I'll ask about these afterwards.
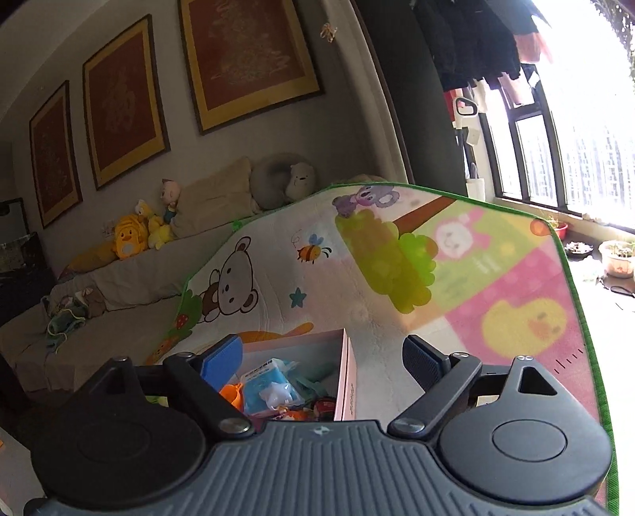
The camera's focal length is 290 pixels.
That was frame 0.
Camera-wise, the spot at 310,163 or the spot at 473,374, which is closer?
the spot at 473,374
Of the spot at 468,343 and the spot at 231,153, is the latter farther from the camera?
yes
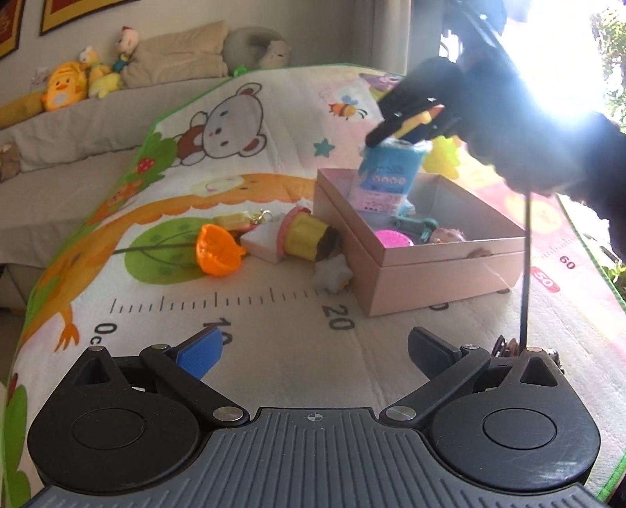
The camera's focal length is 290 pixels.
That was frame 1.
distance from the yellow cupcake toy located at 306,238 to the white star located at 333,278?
4.7 cm
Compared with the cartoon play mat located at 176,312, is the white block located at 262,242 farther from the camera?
yes
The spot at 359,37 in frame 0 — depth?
75.2 cm
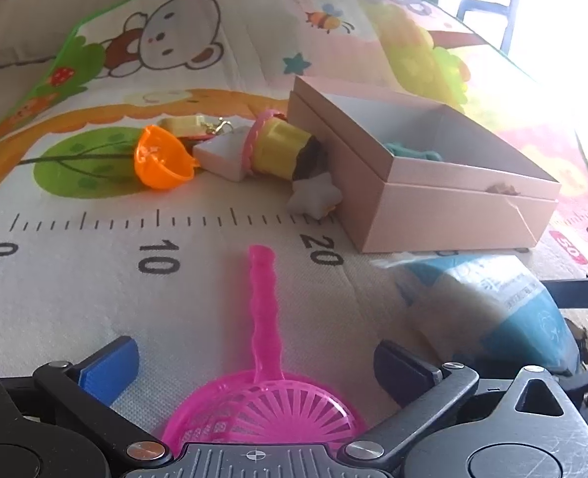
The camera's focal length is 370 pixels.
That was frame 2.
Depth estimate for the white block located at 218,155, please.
28.1 cm
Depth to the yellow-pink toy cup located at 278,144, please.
26.4 cm
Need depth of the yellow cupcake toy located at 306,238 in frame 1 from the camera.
27.6 cm
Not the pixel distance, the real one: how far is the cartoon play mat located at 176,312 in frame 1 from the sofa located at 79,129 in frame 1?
133.1 cm
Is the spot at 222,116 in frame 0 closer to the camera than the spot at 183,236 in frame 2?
no
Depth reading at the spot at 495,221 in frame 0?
47.1 cm
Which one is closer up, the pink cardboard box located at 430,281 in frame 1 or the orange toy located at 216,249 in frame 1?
the pink cardboard box
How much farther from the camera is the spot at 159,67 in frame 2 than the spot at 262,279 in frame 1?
32.0 cm
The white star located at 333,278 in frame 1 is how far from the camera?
26.1 cm
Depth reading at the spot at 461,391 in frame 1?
7.1 cm
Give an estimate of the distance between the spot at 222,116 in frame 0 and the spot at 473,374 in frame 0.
164.1 cm
